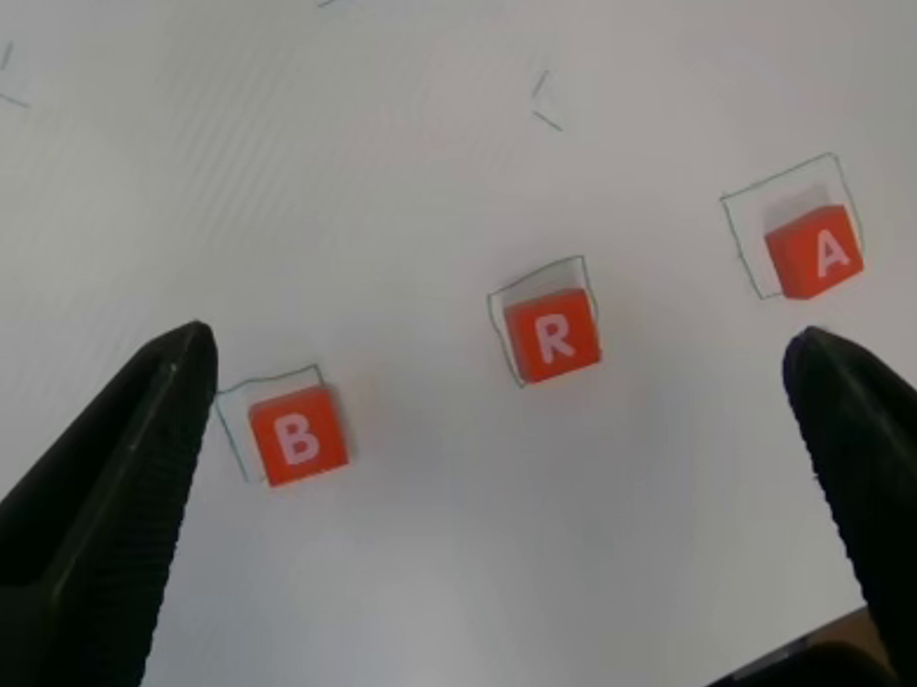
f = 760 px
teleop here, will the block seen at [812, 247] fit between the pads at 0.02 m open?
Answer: nope
